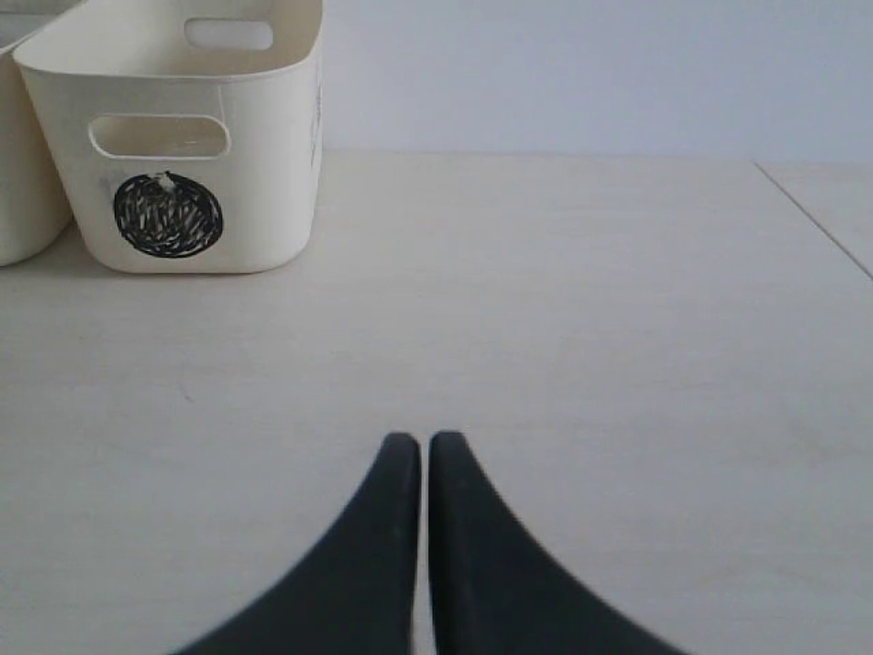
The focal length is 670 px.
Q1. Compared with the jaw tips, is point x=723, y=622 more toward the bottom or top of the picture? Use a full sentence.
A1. Point x=723, y=622 is nearer the bottom of the picture than the jaw tips.

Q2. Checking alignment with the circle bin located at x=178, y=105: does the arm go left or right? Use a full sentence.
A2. The lateral correction needed for the circle bin located at x=178, y=105 is to the left.

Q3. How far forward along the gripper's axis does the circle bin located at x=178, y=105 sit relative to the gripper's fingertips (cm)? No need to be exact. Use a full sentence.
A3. For the fingertips to be even with the circle bin located at x=178, y=105, the arm must advance 31 centimetres.

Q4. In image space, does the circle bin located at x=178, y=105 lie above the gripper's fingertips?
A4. Yes.

